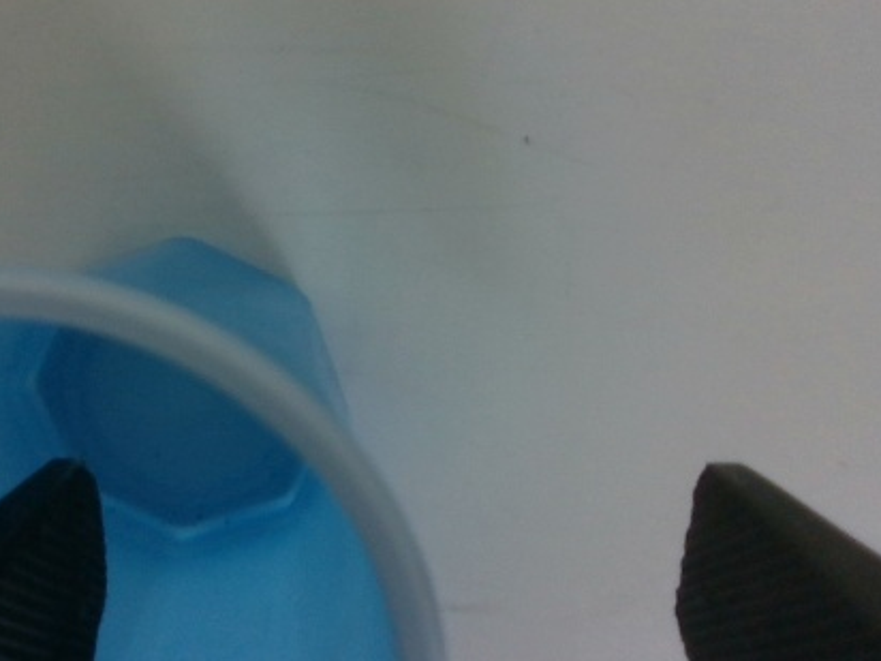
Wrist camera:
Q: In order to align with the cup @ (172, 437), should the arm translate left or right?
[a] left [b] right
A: [a] left
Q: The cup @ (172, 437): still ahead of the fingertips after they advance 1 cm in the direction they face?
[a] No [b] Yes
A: [b] Yes
